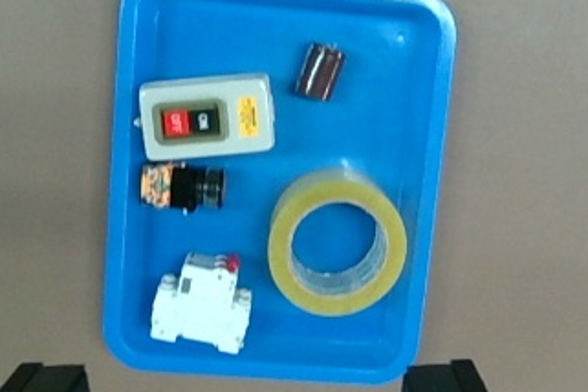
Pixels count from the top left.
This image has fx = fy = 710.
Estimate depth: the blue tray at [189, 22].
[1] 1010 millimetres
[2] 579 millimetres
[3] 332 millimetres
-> 2
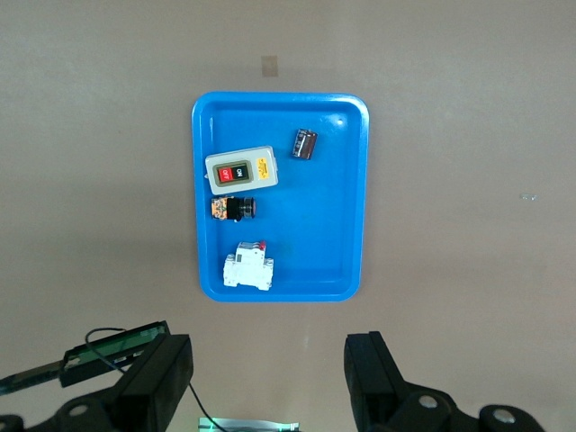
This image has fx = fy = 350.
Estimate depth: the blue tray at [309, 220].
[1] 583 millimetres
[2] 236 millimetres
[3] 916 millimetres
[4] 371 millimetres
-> 1
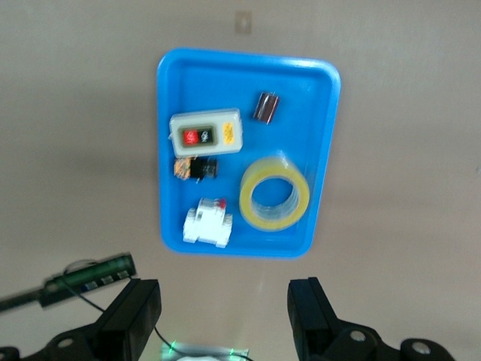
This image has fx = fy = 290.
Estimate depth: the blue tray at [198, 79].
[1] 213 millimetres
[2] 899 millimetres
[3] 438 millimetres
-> 3
